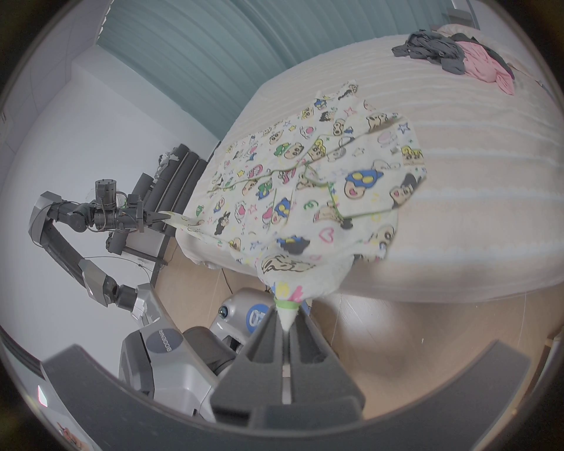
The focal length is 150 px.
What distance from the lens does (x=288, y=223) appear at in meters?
0.247

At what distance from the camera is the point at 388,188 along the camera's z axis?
0.167 metres

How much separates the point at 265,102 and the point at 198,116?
1842 millimetres

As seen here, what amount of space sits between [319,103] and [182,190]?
2.052 meters

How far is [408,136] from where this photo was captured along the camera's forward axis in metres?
0.180

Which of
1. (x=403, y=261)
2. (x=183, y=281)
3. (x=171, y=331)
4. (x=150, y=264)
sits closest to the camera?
(x=403, y=261)

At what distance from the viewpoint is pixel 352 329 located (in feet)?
1.494

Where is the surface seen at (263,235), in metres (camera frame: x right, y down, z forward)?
(-0.033, 0.016, 0.276)

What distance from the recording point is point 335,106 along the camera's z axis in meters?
0.308

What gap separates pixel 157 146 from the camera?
5.413 feet

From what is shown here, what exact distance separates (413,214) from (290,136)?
348mm

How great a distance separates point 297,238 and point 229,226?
0.202 metres

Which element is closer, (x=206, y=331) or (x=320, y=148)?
(x=320, y=148)

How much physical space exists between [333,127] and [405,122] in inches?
5.64

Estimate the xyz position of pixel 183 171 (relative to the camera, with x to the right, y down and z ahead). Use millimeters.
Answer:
(-1338, -754, 1793)

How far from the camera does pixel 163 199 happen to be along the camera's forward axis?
162.2cm

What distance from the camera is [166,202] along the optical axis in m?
1.645

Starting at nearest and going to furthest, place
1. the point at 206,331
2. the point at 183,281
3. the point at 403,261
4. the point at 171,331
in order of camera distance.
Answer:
the point at 403,261 → the point at 171,331 → the point at 206,331 → the point at 183,281

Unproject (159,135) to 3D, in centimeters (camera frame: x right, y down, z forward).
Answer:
(-171.2, -127.0, 156.1)

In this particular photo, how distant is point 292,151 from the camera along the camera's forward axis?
330 mm

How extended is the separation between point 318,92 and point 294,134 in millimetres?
178

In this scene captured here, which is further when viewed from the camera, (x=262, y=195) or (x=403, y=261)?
(x=262, y=195)

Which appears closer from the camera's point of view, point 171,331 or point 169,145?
point 171,331
